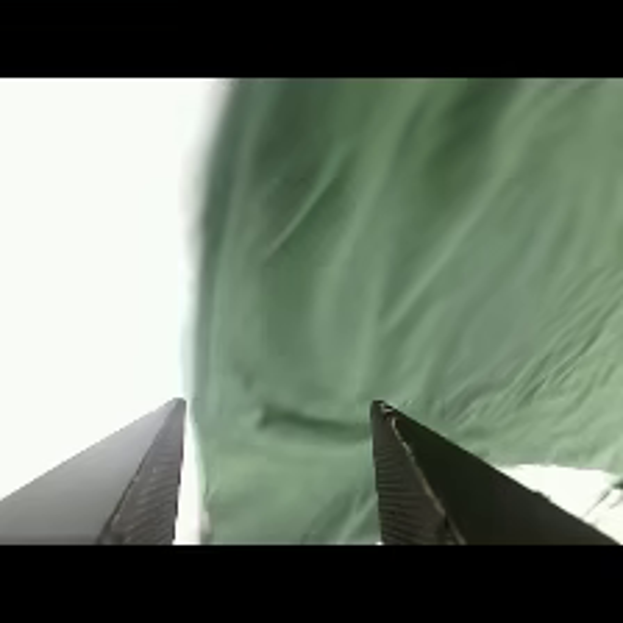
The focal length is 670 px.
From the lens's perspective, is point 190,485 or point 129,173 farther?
point 190,485

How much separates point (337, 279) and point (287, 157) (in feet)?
0.204

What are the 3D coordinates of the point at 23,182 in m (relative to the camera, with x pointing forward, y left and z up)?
(0.166, 0.066, 0.035)

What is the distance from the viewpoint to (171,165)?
187mm

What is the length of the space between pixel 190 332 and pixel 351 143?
0.272 ft

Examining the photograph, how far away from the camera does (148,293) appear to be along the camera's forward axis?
20.8cm

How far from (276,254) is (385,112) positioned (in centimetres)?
5.9

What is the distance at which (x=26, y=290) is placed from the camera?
0.184m

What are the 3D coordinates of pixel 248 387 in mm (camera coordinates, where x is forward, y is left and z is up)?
(263, 16, -26)

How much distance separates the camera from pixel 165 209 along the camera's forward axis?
0.194 m

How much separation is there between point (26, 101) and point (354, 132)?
103mm

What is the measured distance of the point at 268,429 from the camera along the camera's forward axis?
0.287 meters

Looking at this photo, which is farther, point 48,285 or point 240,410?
point 240,410

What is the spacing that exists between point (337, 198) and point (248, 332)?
0.058m

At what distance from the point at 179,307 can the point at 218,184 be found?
44 mm

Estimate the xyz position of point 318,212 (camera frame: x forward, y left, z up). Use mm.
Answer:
(229, -10, 38)

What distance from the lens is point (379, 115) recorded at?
21.8cm

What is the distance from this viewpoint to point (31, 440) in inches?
8.53

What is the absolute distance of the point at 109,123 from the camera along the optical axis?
17.0 centimetres

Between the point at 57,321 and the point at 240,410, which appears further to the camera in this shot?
the point at 240,410

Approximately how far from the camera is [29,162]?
164mm
